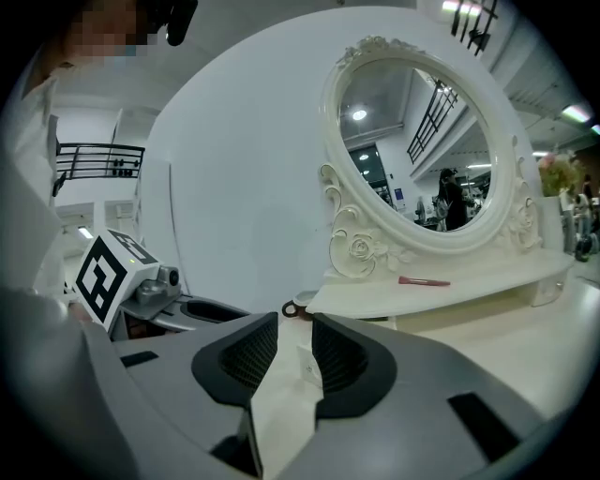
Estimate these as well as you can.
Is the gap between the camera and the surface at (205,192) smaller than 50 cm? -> nope
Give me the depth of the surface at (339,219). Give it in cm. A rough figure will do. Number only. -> 35
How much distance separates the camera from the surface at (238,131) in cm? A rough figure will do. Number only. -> 50
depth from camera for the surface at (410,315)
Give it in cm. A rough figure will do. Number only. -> 27
